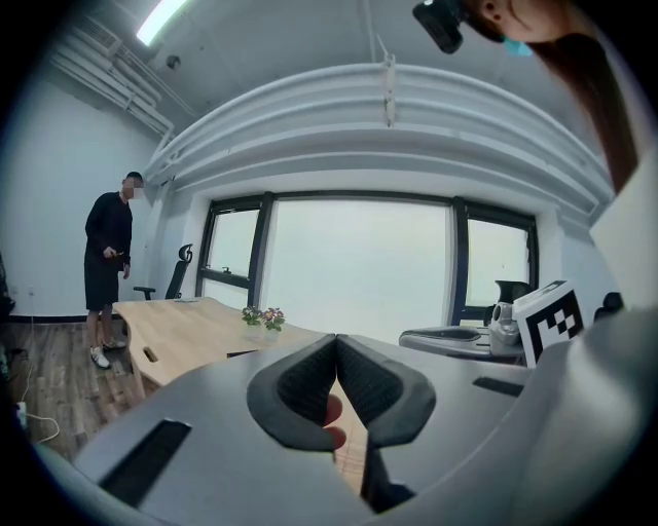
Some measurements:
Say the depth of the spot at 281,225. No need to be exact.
Depth: 5 feet.
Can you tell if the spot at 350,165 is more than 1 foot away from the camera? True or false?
true
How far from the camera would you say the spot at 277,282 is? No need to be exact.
The depth is 4 feet.
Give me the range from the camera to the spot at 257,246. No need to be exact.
Its depth is about 4 feet.
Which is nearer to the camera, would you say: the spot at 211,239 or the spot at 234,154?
It's the spot at 234,154.
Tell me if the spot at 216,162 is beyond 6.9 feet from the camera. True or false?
false
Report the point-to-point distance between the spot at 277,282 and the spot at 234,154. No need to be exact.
Approximately 4 feet.
